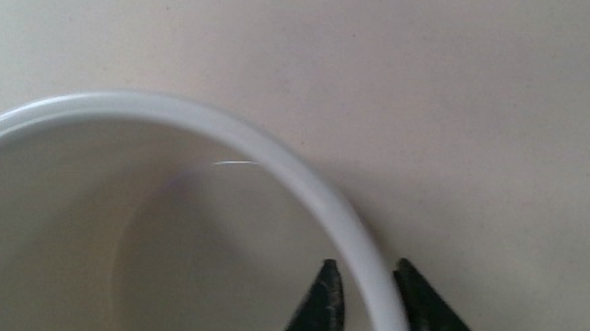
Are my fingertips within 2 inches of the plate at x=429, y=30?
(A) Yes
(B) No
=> B
